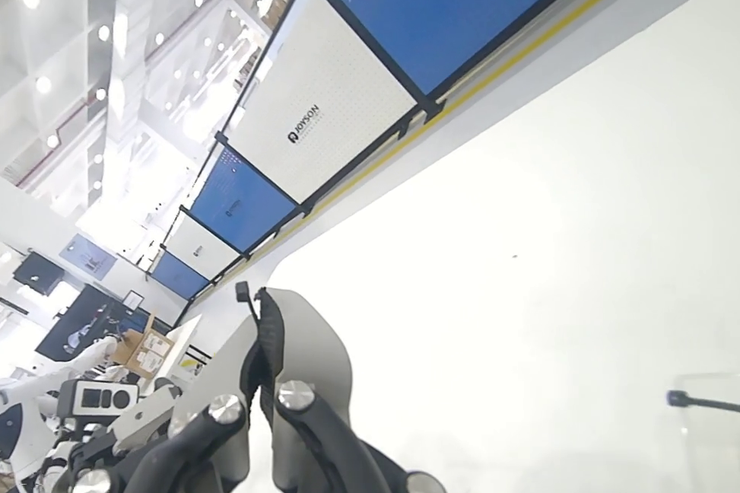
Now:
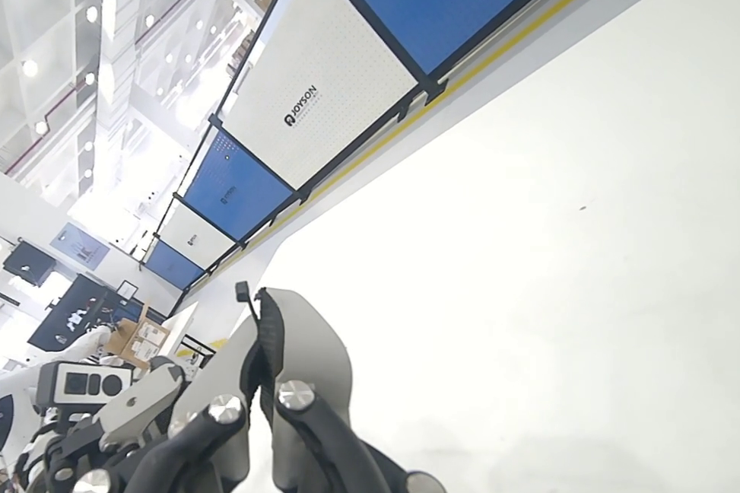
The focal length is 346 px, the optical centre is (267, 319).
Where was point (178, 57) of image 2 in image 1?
[186, 73]
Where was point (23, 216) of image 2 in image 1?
[34, 227]
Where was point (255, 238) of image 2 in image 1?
[259, 250]
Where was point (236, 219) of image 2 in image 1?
[241, 231]
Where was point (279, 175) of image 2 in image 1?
[283, 189]
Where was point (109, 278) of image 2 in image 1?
[115, 288]
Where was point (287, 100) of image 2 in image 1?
[291, 118]
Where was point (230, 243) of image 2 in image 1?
[235, 254]
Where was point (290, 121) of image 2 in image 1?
[293, 138]
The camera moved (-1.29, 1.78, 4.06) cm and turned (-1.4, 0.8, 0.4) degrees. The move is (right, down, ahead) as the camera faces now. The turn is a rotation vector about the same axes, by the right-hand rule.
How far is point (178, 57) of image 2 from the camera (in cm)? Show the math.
Same point in image 1: (186, 73)
Lens distortion: small
With the camera's turn undone = (186, 73) rotated by (1.4, -0.8, -0.4) degrees = (178, 60)
Disparity in y = 60 − 57 = 3 px, too small to triangulate
Depth by eye ≈ 567.1 cm
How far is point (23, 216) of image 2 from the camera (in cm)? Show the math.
Same point in image 1: (34, 227)
Lens distortion: small
With the camera's turn undone = (34, 227) rotated by (1.4, -0.8, -0.4) degrees = (25, 219)
Disparity in y = 219 − 216 = 3 px, too small to triangulate
Depth by eye ≈ 472.3 cm
